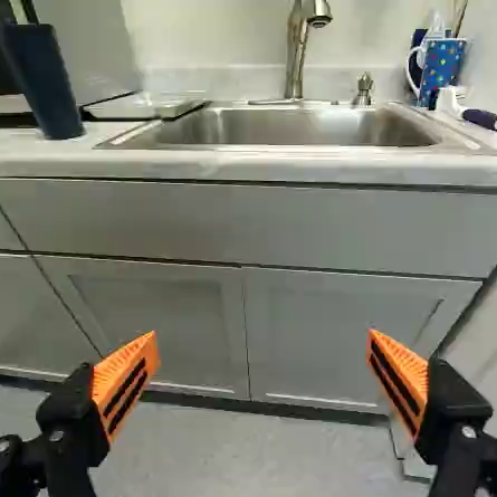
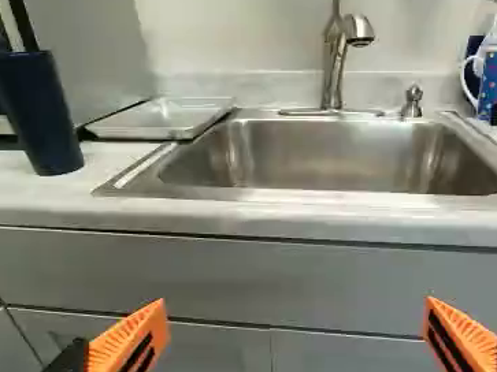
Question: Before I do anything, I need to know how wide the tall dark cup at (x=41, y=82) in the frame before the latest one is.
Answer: around 3.0 inches

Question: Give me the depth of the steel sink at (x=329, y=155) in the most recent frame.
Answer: around 29.4 inches

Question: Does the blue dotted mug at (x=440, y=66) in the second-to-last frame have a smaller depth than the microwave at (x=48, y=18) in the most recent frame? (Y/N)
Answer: N

